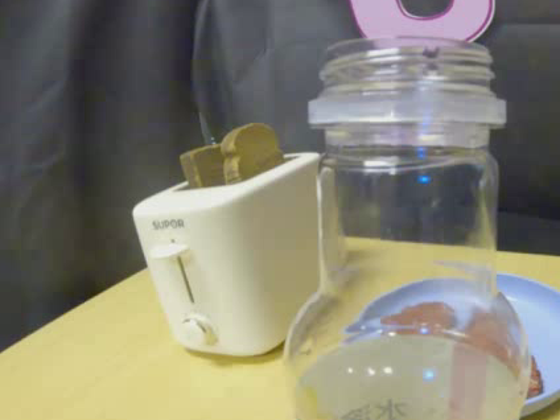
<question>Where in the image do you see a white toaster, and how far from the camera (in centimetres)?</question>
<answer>x=230, y=266, 36.2cm</answer>
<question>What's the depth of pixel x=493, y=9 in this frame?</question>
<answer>Measured from the camera, pixel x=493, y=9 is 54.3cm away.</answer>
